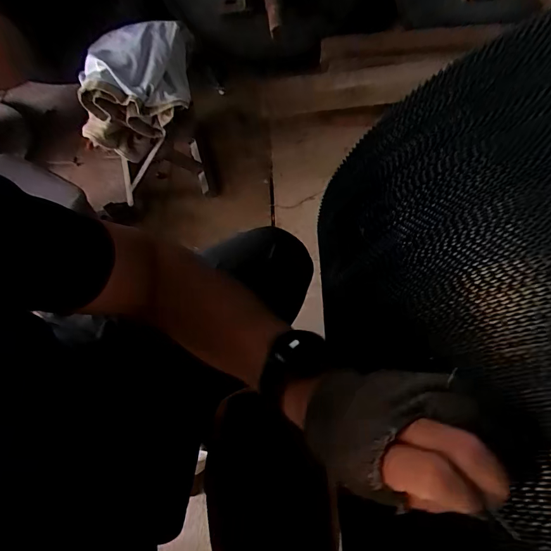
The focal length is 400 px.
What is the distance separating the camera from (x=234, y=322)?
1.174ft

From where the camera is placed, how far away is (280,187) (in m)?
1.13

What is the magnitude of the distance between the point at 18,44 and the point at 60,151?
1.320 feet

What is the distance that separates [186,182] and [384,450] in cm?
106.0

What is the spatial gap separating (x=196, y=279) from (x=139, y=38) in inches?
29.15

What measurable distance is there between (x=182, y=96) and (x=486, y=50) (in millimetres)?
615

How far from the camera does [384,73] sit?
1.02m

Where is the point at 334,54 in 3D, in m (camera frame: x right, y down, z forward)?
(0.175, -0.663, 1.201)

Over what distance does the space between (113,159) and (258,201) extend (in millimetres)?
468

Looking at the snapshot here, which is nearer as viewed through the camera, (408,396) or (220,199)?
(408,396)

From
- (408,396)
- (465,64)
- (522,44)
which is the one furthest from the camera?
(465,64)

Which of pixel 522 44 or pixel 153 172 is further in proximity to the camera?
pixel 153 172

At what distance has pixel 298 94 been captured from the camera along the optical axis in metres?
1.10

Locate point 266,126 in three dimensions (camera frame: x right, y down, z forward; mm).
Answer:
(-26, -443, 1197)

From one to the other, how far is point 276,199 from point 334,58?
46.4cm

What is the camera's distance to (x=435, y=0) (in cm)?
109.4

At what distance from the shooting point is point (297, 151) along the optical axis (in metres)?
1.24

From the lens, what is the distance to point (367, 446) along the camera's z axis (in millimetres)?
231

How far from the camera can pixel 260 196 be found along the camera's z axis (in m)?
1.11

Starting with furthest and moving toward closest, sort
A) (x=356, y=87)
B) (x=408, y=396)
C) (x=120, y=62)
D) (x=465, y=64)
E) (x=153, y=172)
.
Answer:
1. (x=153, y=172)
2. (x=356, y=87)
3. (x=120, y=62)
4. (x=465, y=64)
5. (x=408, y=396)

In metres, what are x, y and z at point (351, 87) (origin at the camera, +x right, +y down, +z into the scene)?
(0.201, -0.494, 1.054)

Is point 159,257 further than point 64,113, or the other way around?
point 64,113

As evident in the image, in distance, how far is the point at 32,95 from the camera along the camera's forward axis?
1.28m
